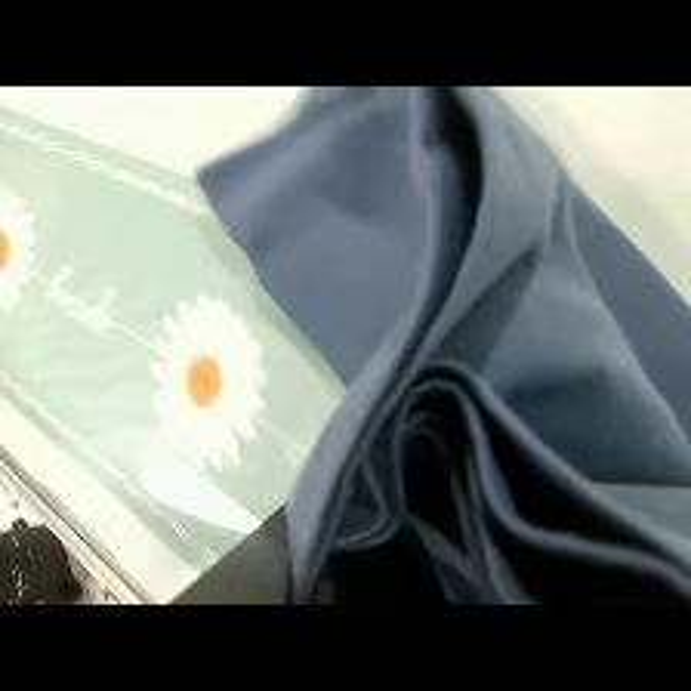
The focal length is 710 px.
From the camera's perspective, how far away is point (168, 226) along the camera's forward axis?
1.845 ft

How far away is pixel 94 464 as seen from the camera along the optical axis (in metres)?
0.633

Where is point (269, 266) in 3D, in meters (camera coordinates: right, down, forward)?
(-0.020, -0.079, 0.478)

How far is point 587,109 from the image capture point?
1.164 ft

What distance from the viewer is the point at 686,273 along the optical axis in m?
0.328

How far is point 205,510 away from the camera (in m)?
0.543

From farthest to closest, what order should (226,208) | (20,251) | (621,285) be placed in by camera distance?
(20,251)
(226,208)
(621,285)

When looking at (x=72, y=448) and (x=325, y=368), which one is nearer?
(x=325, y=368)

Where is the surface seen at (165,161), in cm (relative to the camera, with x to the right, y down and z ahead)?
(-10.7, -17.7, 56.3)

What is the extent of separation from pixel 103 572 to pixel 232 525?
0.544ft

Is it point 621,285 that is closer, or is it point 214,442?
point 621,285

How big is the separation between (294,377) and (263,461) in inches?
2.63

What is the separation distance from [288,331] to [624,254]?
219mm

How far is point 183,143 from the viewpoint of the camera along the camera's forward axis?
0.548 meters

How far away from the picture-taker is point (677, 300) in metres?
0.333

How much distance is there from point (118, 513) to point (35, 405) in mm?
161

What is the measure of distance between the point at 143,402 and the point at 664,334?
39.5 centimetres

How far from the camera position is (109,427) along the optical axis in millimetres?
617

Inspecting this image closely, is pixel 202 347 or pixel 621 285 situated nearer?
pixel 621 285

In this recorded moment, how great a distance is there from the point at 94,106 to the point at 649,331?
1.631ft

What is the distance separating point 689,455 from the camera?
32.6cm

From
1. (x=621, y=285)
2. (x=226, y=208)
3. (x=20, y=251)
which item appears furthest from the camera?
(x=20, y=251)

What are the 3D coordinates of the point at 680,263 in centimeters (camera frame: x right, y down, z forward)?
(17.6, -5.6, 32.9)
